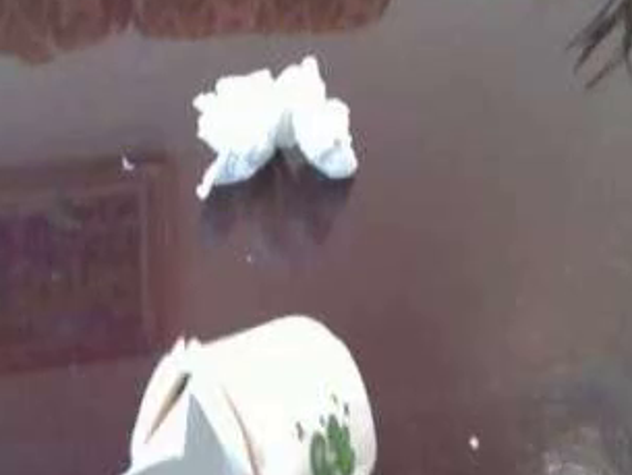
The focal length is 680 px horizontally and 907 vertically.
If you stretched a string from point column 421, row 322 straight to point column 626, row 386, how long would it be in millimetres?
I'd say 94 mm.
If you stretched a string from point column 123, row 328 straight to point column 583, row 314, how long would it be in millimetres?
I'd say 239 mm.
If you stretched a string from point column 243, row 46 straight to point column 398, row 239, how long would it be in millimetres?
I'd say 258 mm.
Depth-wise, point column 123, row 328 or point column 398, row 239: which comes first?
Closer: point column 123, row 328
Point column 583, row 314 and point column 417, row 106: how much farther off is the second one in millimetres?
About 171 mm further away.
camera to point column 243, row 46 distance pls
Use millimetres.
I'd say 604 mm.
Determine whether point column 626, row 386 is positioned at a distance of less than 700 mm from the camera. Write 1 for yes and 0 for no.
1
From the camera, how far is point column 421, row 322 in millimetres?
Looks like 357 mm.
